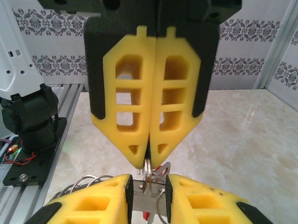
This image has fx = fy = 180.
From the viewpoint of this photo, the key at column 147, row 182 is 10 centimetres away.
